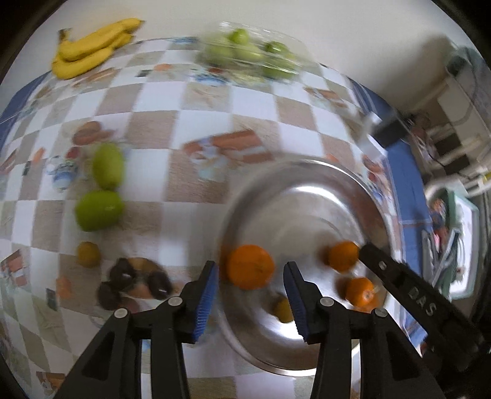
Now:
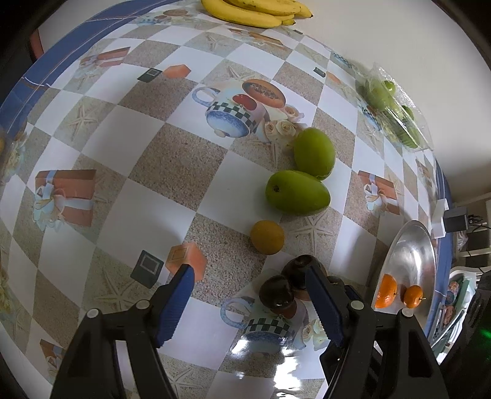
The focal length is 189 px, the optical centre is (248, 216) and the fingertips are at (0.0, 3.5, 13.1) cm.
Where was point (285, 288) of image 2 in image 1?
[107, 292]
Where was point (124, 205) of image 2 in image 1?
[33, 264]
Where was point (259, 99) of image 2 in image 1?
[82, 143]
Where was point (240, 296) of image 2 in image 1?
[95, 304]
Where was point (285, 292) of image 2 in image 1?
[106, 295]
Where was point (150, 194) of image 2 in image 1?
[40, 252]
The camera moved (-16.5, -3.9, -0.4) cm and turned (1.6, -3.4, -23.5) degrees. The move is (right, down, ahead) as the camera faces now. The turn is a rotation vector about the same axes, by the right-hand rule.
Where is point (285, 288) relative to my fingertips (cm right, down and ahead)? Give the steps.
Match in image 1: (107, 292)
Lens distortion: too large to triangulate
Estimated depth ≈ 13.3 cm
Right of the camera ≈ 2.7 cm
Down from the camera ≈ 5.4 cm
Offset = (right, down, depth) - fingertips = (2.7, 5.4, 13.3) - (0.0, 3.5, 13.1) = (2.7, 1.9, 0.2) cm
Between the fingers? no
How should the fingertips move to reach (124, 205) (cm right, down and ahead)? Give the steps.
Match in image 1: (33, 264)
Lens distortion: too large to triangulate
Estimated depth ≈ 12.7 cm
Right of the camera ≈ -9.9 cm
Down from the camera ≈ -0.8 cm
Offset = (right, down, depth) - fingertips = (-9.9, -0.8, 12.7) - (0.0, 3.5, 13.1) = (-9.9, -4.3, -0.4) cm
Between the fingers? no
